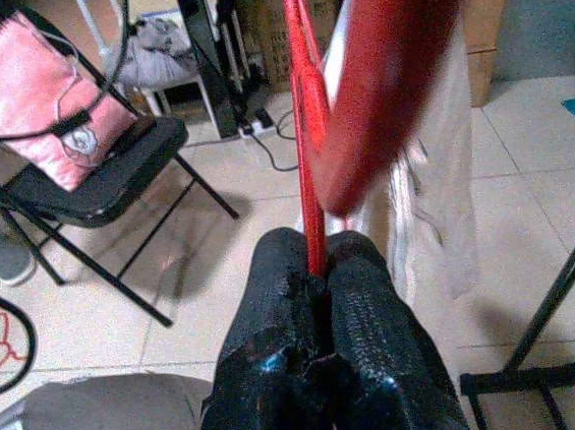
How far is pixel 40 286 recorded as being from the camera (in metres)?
1.260

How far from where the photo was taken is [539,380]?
766 mm

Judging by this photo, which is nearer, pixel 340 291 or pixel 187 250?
pixel 340 291

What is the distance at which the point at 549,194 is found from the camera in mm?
1115

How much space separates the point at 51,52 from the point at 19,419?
0.944m

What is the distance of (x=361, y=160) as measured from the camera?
0.059 metres

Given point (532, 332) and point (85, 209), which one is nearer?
point (532, 332)

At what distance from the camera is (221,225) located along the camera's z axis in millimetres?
1293

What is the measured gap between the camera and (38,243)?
4.575 feet

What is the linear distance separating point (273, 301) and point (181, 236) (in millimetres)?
1268

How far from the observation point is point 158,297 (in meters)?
1.124

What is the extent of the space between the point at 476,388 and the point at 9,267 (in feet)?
4.427

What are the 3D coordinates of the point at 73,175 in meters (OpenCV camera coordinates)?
(-0.497, -0.092, 0.962)

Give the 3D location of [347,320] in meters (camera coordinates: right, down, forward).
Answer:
(0.010, 0.017, 0.065)

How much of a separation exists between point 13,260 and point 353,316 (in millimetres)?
1515

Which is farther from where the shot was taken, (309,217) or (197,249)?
(197,249)

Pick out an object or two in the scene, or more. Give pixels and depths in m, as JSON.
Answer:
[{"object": "black chair", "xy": [97, 172], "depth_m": 0.992}]

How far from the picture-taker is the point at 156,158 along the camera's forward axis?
1018mm
